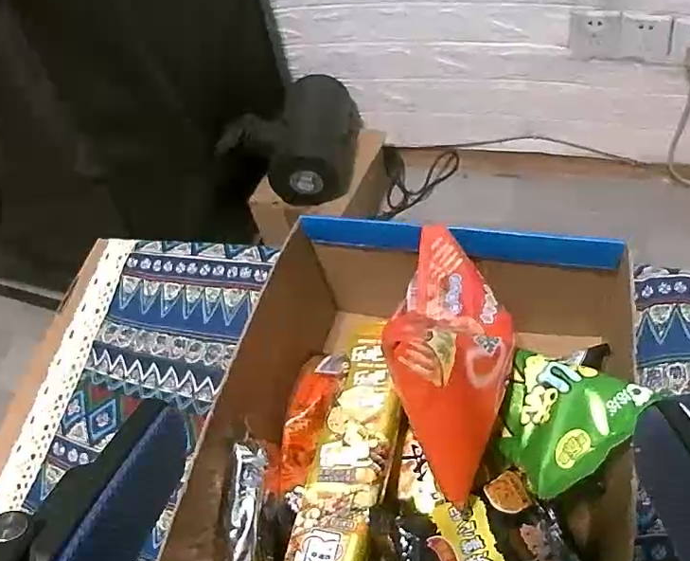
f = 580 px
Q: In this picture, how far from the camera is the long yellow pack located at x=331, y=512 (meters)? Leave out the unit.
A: 0.292
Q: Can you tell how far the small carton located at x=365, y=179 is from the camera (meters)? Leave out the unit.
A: 1.005
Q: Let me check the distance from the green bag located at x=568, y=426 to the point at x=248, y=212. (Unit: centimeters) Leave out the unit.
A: 82.5
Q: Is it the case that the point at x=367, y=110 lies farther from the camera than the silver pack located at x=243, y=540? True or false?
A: True
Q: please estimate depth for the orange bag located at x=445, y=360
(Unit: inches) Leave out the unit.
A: 9.5
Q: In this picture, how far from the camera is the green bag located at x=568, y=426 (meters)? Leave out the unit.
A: 0.252
